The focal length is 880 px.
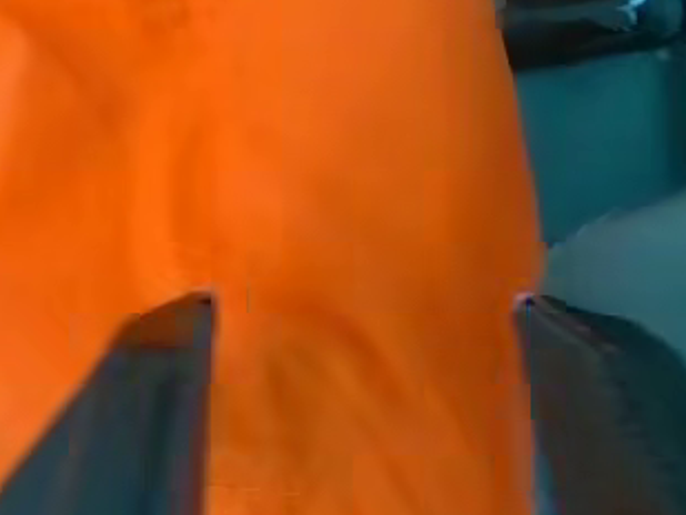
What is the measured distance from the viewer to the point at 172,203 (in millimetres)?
135

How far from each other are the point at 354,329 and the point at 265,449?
0.076ft

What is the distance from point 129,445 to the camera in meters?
0.072

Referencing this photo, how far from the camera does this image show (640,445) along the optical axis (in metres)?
0.076

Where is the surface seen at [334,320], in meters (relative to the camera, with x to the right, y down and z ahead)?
(-0.001, 0.009, 0.127)

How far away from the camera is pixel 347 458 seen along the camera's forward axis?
128 millimetres

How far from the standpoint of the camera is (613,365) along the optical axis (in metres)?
0.085

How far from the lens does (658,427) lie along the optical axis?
0.252ft

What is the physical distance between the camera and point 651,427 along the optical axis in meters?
0.077

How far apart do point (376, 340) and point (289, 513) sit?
30 mm

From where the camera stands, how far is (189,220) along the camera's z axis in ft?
0.440

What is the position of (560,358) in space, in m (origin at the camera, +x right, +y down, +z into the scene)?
(0.023, 0.011, 0.096)

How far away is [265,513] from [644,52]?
843 mm

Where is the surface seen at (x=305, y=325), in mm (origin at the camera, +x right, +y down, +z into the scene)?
(-6, 10, 128)

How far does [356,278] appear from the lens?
0.126m
